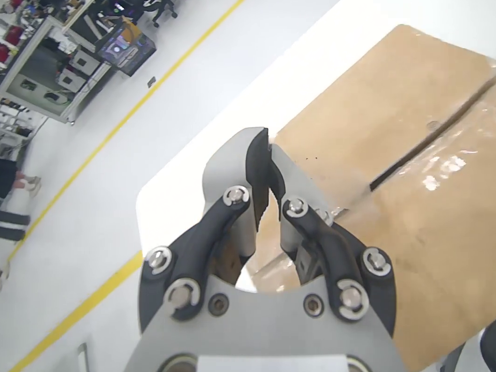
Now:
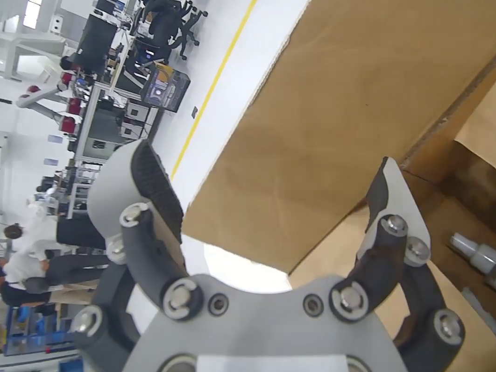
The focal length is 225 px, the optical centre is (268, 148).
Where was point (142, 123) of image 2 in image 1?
[87, 76]
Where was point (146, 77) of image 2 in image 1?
[108, 29]
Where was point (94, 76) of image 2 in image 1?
[49, 9]
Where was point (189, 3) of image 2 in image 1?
out of view
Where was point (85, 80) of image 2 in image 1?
[37, 11]
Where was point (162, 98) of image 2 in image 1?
[119, 57]
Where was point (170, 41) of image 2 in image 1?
[146, 3]
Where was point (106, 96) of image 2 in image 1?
[53, 36]
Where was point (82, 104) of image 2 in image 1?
[23, 36]
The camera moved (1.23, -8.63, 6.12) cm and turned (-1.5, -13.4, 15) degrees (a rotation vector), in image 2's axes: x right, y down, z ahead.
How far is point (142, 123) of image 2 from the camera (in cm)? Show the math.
In image 1: (87, 76)
Lens distortion: too large to triangulate
Estimated depth ≈ 308.6 cm
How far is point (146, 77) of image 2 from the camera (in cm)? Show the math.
In image 1: (108, 29)
Lens distortion: too large to triangulate
Estimated depth ≈ 271.7 cm
